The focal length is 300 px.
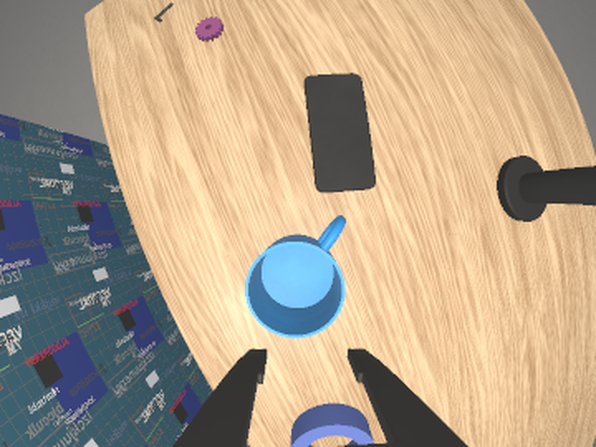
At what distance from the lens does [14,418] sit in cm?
23.3

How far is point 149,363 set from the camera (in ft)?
2.165

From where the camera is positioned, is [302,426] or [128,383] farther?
[128,383]

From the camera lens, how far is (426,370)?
34.5 centimetres

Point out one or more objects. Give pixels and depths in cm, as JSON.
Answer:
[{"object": "gear", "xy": [209, 28], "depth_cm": 32.6}, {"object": "phone", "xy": [340, 133], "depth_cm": 33.0}, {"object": "mug", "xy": [297, 283], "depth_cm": 34.1}]

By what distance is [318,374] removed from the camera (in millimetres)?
349

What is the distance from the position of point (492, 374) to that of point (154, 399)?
74.7cm

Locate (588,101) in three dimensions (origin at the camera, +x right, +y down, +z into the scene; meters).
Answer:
(1.629, -0.744, 1.008)

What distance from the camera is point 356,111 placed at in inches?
12.94

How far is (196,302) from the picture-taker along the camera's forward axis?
0.349 meters

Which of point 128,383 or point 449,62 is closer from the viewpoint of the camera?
point 449,62

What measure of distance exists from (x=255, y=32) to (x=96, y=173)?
0.708 metres

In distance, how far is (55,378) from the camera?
1.184 feet

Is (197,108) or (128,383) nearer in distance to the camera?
(197,108)

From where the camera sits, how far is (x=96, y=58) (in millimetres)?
342

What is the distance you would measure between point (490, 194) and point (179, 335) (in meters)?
0.931

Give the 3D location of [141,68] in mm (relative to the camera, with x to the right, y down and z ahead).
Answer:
(-217, -222, 341)

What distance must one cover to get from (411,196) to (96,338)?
676 millimetres
